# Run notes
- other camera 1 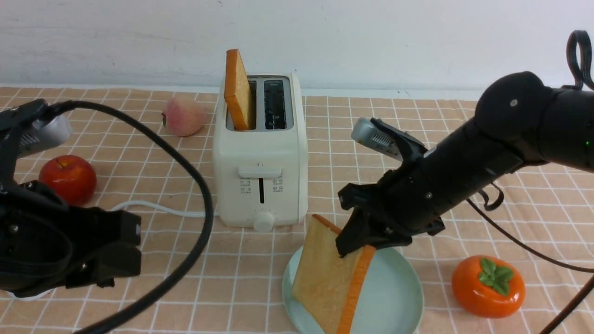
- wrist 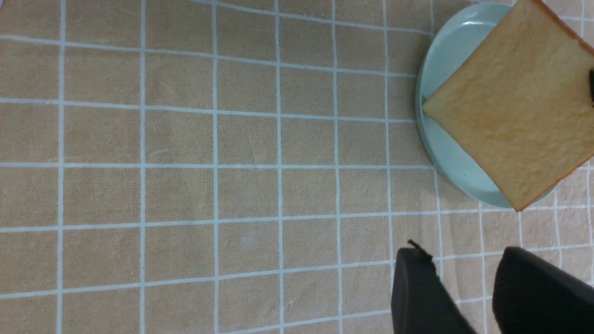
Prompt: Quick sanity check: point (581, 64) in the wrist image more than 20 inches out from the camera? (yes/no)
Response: no

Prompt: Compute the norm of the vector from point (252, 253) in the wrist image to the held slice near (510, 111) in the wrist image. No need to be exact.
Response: about 9 inches

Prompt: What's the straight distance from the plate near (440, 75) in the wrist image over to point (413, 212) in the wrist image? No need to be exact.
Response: about 5 inches

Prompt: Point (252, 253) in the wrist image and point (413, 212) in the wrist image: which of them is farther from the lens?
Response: point (413, 212) in the wrist image

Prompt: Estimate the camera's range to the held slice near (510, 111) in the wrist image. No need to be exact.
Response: about 13 inches

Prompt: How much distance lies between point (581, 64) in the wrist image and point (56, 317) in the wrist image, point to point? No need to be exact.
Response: about 15 inches

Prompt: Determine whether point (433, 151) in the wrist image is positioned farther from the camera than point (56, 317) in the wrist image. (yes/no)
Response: yes

